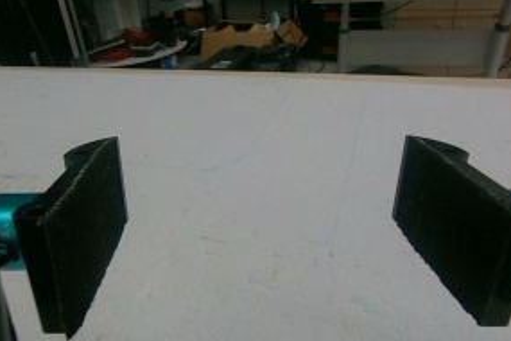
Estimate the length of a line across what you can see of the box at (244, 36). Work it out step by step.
Real size ~ 68.3 cm
Opposite edges: (201, 42), (300, 29)
Size in pixels = sqrt((300 - 201)**2 + (42 - 29)**2) = 100 px
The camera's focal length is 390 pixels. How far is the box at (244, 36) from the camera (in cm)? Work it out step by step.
Depth = focal length * real size / size in pixels = 390 * 68.3 / 100 = 266.4 cm
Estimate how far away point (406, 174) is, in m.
0.105
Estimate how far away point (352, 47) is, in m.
1.725
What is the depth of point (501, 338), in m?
0.144
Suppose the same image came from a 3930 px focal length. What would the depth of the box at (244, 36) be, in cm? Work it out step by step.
Depth = focal length * real size / size in pixels = 3930 * 68.3 / 100 = 2684.2 cm
